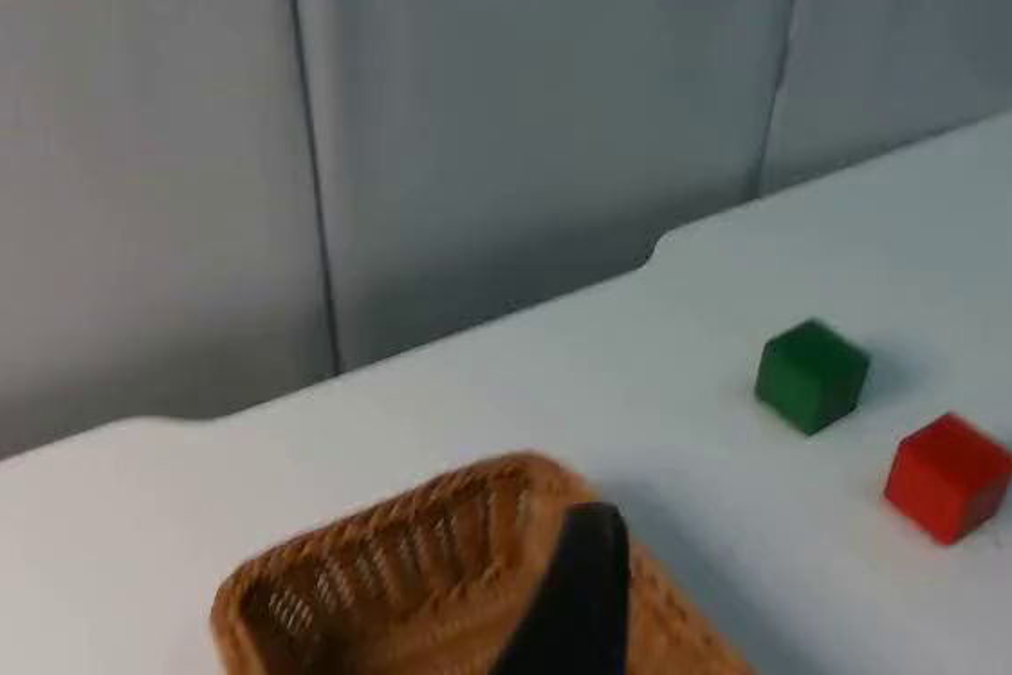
Side to side, the width of the small red cube @ (949,475) is about 7 cm.
Straight-line distance, the small red cube @ (949,475) to the small green cube @ (810,376): 11 cm.
Looking through the camera, the small red cube @ (949,475) is about 65 cm away.
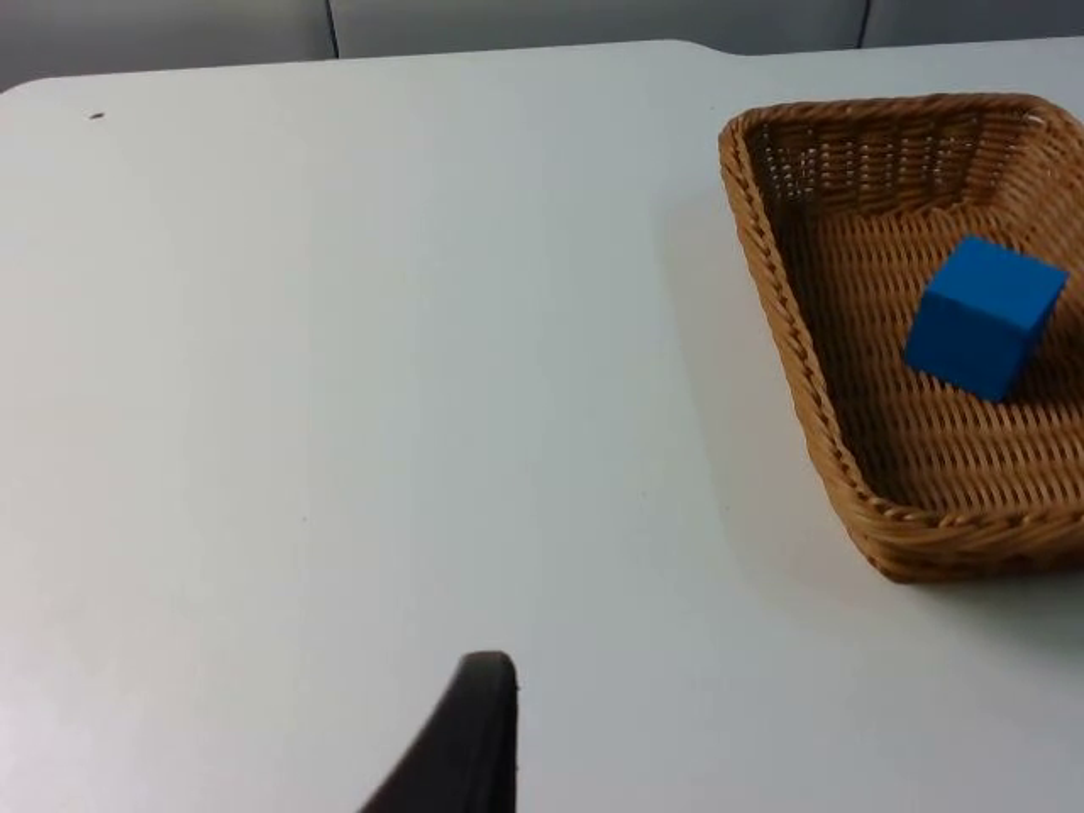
Side to side, the width of the blue cube is about 6 cm.
Straight-line distance, the basket @ (779,288) to the blue cube @ (984,314): 9 cm.
Looking through the camera, the blue cube is about 49 cm away.
